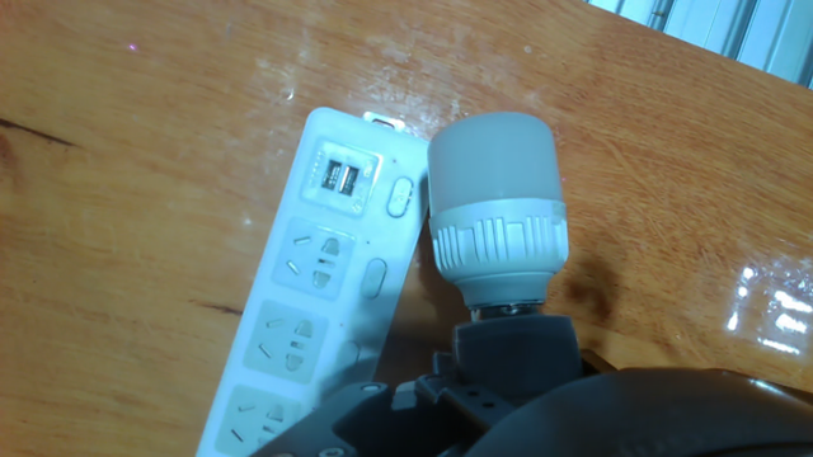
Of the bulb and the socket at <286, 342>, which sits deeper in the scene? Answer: the socket
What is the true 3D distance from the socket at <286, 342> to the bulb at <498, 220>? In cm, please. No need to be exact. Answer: around 15 centimetres
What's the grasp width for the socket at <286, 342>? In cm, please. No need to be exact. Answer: around 3 centimetres
